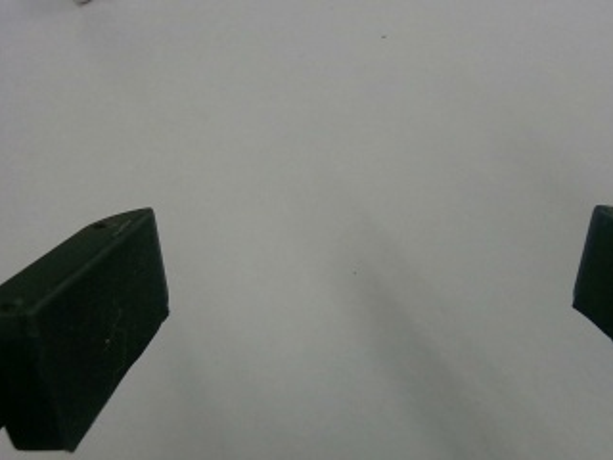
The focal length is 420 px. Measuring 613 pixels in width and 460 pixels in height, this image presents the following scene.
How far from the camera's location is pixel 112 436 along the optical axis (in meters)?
0.172

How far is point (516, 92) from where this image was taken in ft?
0.714

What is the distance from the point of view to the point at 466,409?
0.519ft

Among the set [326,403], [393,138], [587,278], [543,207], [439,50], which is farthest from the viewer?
[439,50]

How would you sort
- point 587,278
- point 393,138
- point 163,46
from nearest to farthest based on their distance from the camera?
1. point 587,278
2. point 393,138
3. point 163,46

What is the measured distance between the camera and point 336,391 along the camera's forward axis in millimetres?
168

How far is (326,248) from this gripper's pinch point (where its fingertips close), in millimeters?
83

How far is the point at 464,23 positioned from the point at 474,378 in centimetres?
20.3

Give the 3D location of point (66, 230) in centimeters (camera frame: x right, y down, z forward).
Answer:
(-11.9, 0.0, 21.6)

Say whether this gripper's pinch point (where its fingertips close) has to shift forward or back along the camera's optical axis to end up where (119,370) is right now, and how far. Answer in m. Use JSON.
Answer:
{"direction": "back", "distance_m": 0.035}

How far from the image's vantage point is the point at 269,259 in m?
0.195

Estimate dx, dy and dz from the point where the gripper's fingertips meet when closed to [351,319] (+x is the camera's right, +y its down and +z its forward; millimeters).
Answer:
(2, 32, 68)

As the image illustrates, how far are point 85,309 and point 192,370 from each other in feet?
0.399

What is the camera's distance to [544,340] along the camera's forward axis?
0.164 m

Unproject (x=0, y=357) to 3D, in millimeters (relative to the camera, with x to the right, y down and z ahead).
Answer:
(-40, 17, 58)

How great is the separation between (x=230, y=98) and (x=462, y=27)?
14.4 centimetres

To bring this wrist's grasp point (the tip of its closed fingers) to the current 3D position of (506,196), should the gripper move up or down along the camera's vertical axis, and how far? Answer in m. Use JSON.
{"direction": "up", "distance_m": 0.023}

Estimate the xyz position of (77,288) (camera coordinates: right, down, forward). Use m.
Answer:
(-0.034, 0.009, 0.066)

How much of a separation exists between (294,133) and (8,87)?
7.07 inches

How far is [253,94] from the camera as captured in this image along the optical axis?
0.238 metres

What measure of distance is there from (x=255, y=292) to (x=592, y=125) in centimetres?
19.0

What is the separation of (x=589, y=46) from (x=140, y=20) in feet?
0.903

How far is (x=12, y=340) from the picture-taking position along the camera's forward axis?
0.189ft

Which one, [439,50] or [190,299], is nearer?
[190,299]

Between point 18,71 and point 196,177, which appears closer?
point 196,177

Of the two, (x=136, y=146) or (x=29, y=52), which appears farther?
(x=29, y=52)

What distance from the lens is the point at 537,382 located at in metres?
0.158
